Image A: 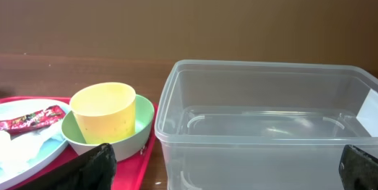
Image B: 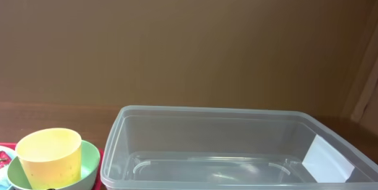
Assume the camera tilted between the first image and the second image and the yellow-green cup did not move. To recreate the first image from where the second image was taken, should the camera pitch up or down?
down

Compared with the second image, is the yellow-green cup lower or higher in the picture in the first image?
higher

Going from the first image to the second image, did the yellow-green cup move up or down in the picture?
down

